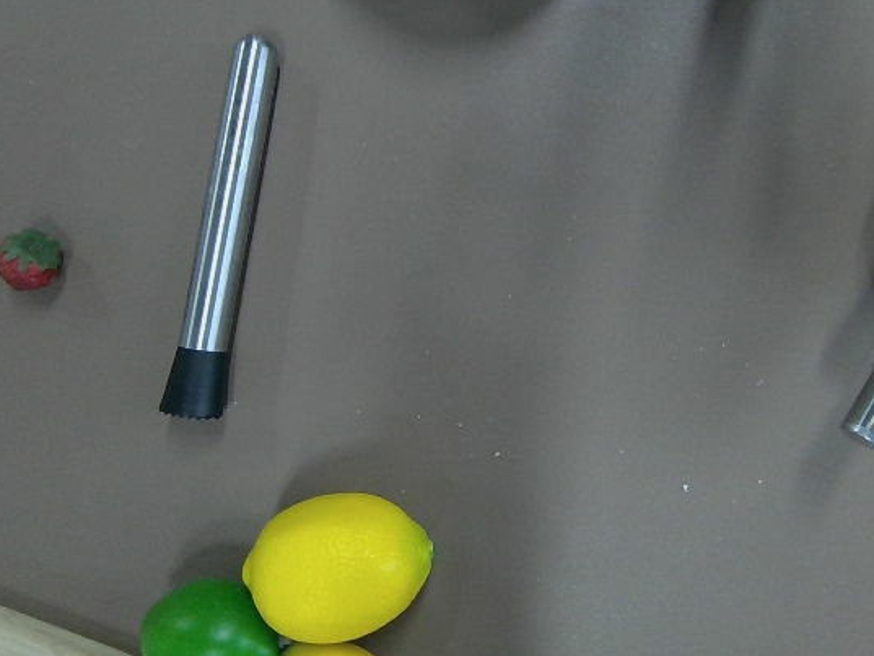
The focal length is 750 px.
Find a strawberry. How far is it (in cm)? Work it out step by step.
Position in the image: (26, 256)
Edges: (28, 228), (28, 288)
Size in pixels = 288 - 228 = 60 px
True size ≈ 3.3 cm
Depth = focal length × true size / size in pixels = 750 × 3.3 / 60 = 41.2 cm
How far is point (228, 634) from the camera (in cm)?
36.0
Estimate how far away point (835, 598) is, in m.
0.372
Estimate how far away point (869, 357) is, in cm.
37.8
